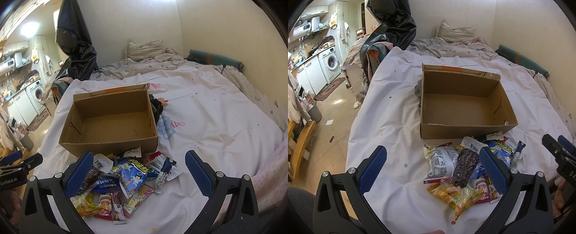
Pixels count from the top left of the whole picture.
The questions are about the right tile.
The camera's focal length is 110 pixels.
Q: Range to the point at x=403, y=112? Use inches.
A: Close to 14.9 in.
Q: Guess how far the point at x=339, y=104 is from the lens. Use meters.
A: 1.125 m, roughly.
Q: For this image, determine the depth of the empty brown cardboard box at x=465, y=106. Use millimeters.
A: Approximately 391 mm.
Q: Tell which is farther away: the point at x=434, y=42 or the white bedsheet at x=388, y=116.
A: The farther one is the point at x=434, y=42.
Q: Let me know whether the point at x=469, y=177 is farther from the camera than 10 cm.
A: yes
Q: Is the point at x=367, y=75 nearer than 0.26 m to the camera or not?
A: no
